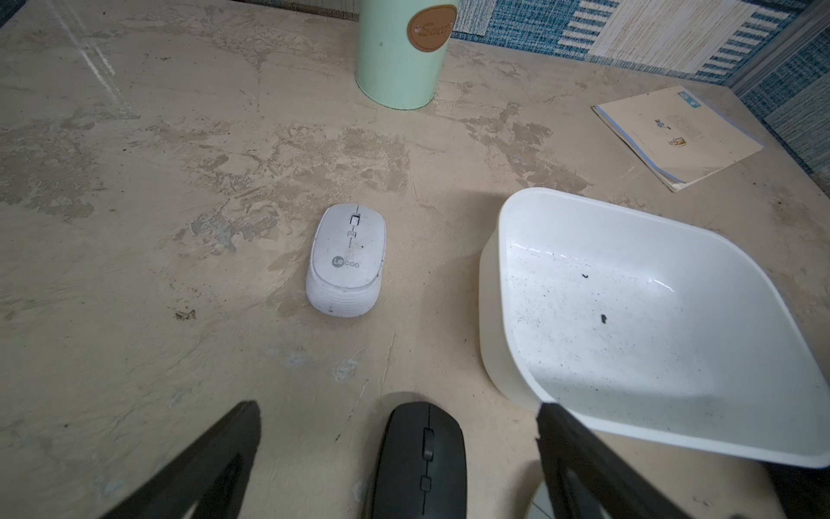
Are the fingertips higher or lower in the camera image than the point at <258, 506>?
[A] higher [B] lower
[A] higher
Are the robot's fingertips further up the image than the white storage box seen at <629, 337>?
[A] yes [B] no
[B] no
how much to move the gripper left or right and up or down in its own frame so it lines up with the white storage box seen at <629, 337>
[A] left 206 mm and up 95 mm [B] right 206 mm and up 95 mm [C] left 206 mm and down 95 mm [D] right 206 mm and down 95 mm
[D] right 206 mm and down 95 mm
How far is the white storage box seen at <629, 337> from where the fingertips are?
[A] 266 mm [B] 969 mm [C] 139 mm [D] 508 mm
[A] 266 mm
